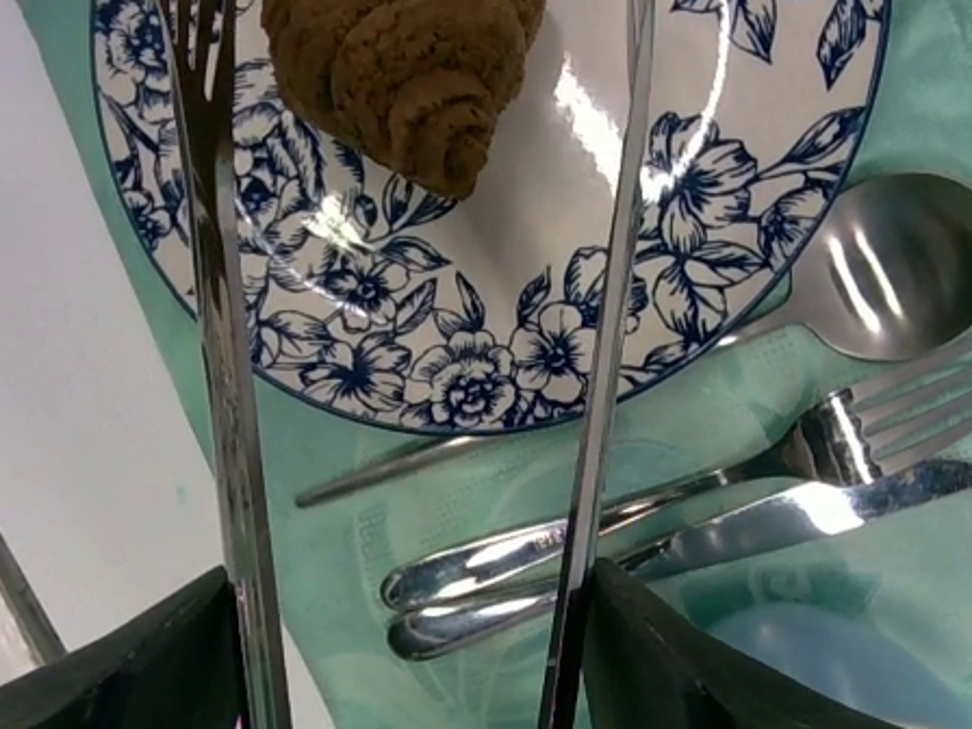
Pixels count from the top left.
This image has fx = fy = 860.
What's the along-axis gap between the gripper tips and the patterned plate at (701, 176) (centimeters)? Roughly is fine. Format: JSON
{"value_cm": 12}
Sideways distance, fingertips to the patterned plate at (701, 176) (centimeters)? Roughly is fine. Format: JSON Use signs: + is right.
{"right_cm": 7}
